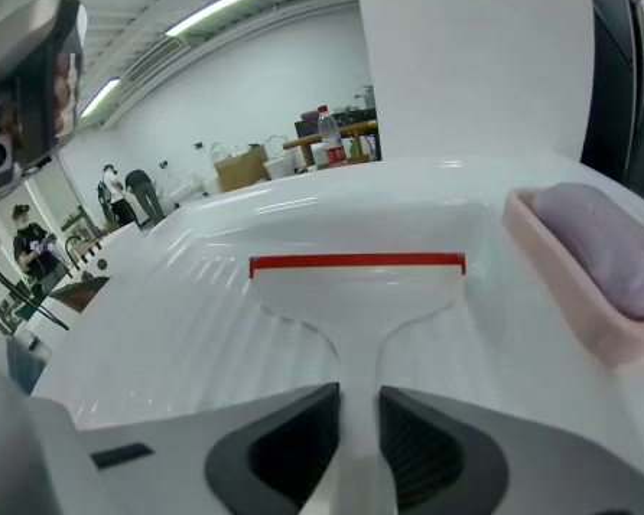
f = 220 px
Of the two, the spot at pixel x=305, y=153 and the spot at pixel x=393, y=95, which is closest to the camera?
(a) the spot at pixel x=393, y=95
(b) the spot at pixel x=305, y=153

a

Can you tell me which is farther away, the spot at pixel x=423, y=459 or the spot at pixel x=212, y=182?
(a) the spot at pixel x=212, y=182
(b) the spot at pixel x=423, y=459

a

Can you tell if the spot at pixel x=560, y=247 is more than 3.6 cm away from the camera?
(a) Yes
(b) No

a

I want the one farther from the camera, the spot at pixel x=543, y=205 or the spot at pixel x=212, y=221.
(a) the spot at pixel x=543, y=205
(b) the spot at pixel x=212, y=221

b

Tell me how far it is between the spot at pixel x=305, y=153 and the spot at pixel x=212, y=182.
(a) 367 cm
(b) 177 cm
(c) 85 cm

a

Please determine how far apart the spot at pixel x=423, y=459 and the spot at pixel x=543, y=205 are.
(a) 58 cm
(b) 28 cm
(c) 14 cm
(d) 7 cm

c

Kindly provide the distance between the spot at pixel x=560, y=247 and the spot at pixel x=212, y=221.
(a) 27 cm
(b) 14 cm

a

